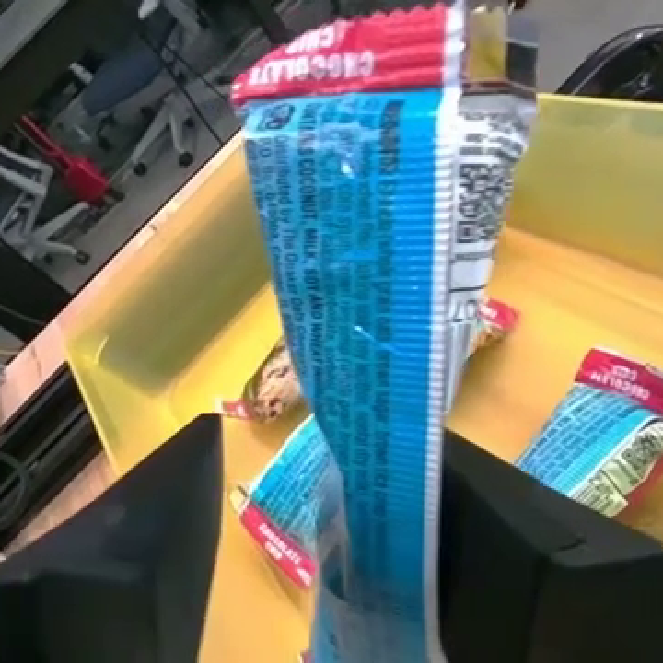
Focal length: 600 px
Check the wrist cam and decide if the hand goes up or down to aim at the bright blue granola bar seen at (371, 277). Answer in JSON.
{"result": "up"}

